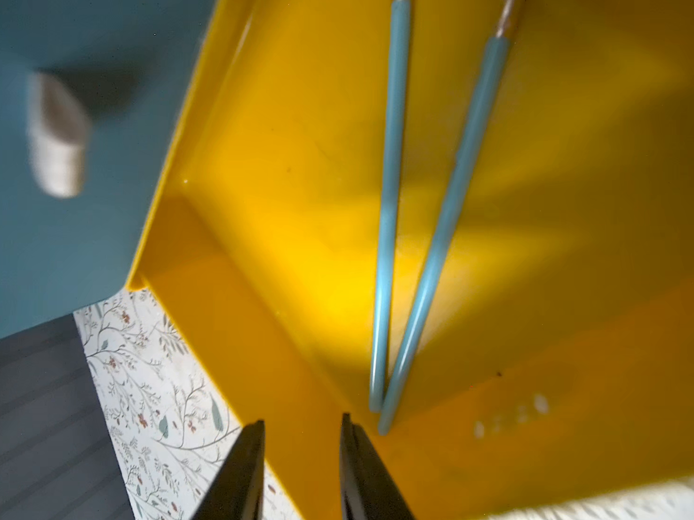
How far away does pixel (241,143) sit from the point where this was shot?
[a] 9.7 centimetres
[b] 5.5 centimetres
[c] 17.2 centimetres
c
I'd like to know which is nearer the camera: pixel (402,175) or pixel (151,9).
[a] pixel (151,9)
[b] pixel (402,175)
a
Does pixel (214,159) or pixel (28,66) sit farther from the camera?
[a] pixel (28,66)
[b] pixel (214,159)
b
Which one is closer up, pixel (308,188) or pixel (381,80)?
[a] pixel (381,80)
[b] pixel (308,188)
a
